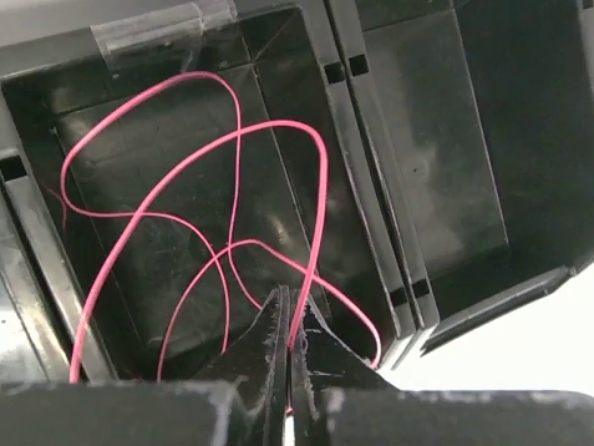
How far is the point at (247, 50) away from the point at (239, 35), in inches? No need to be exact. About 1 inch.
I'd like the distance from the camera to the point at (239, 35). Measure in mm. About 181 millimetres.
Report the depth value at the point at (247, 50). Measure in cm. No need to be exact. About 21 centimetres.
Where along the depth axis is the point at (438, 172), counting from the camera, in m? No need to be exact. About 0.28 metres.
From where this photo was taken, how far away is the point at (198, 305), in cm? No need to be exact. About 24 centimetres.
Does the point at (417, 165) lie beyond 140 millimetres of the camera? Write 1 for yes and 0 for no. 1
